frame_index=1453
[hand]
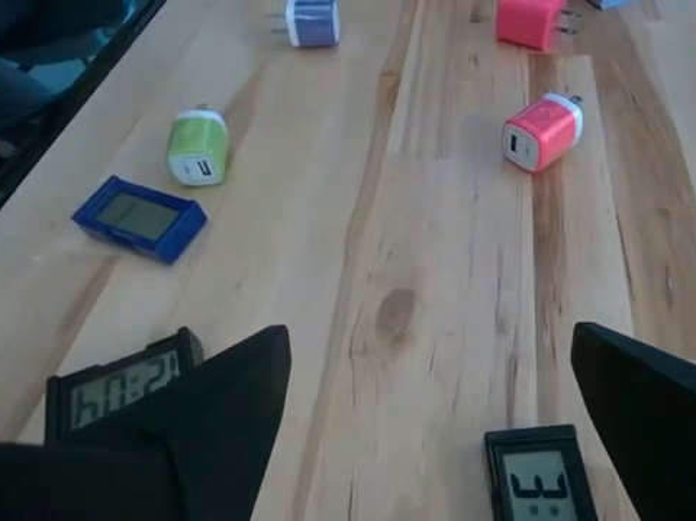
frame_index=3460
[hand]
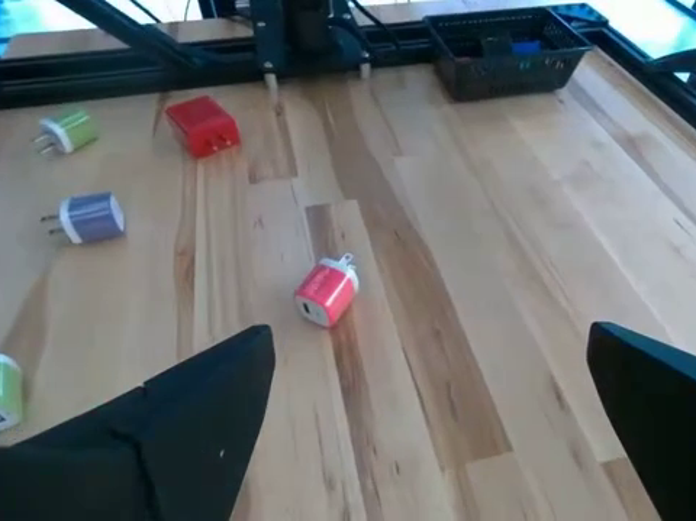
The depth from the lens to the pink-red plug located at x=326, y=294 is 30.5 centimetres.
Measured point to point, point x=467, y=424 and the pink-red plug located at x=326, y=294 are 11.6 centimetres apart.
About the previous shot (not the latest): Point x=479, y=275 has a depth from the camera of 23.1 centimetres.
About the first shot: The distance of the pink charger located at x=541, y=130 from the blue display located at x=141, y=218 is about 22.2 centimetres.
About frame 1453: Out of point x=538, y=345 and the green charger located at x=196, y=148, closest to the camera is point x=538, y=345.
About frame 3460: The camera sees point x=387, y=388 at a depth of 28.7 centimetres.
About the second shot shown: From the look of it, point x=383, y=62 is 54.8 centimetres from the camera.
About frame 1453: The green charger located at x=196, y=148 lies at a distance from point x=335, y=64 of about 13.5 centimetres.
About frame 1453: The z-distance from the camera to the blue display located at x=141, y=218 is 27.0 centimetres.
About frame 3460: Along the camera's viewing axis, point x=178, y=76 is 52.8 centimetres out.
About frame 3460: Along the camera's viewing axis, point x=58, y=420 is 29.0 centimetres out.
